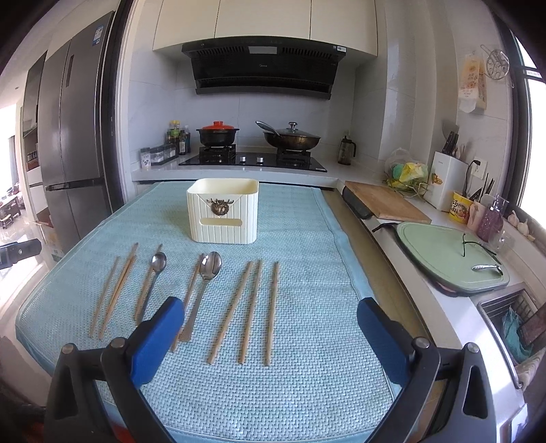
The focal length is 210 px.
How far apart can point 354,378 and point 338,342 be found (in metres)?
0.064

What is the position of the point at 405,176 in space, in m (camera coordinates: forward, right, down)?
(0.745, 0.587, -0.258)

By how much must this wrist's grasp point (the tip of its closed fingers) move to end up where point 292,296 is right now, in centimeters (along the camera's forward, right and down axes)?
(22.5, 4.0, 7.0)

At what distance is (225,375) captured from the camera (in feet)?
0.728

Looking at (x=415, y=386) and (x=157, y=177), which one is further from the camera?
(x=157, y=177)

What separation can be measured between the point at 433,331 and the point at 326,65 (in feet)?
4.337

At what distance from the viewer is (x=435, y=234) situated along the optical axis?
1.442 feet

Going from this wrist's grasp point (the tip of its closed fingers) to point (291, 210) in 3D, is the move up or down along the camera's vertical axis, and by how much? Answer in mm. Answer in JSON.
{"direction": "up", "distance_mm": 120}

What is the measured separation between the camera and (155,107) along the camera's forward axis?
94.3cm

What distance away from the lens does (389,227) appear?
0.464 metres

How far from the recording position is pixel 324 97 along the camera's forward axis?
1.098m

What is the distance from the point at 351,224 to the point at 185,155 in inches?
44.82

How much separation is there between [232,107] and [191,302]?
1.323 meters

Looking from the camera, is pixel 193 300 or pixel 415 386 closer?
pixel 415 386

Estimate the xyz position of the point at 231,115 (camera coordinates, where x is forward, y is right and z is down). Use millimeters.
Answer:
(1238, -255, -813)

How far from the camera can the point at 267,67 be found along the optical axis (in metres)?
0.938

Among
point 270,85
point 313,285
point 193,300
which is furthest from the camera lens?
point 270,85

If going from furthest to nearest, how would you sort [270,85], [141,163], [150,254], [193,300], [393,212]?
[270,85]
[141,163]
[393,212]
[150,254]
[193,300]

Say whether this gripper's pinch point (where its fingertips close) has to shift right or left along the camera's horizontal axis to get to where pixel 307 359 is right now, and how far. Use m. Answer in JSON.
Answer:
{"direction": "right", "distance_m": 0.051}

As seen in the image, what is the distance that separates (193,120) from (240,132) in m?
0.353

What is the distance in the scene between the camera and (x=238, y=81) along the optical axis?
1.033 meters

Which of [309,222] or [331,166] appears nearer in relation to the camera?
[309,222]

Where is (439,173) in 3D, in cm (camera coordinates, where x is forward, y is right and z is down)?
(65.7, 73.3, -26.9)

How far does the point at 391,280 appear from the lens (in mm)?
400

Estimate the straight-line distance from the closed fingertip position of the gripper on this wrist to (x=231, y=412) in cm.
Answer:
18.1

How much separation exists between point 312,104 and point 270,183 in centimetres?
76.0

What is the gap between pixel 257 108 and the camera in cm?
121.2
